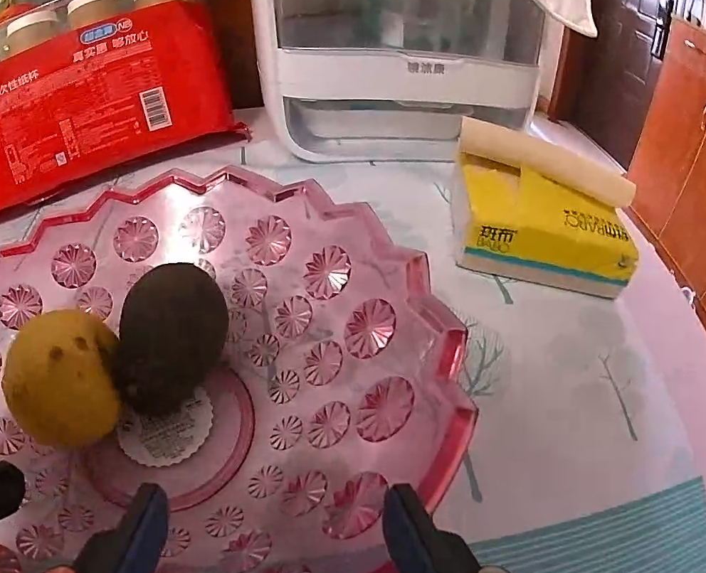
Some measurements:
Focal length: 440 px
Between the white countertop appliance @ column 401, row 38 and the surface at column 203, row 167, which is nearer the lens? The white countertop appliance @ column 401, row 38.
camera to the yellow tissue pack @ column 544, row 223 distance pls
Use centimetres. 27.0 cm.
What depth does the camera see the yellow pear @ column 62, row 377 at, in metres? 0.151 m.
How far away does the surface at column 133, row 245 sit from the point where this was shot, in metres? 0.246 m.
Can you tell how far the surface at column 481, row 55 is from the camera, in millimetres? 339 mm.
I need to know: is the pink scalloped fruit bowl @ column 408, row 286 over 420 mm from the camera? No.
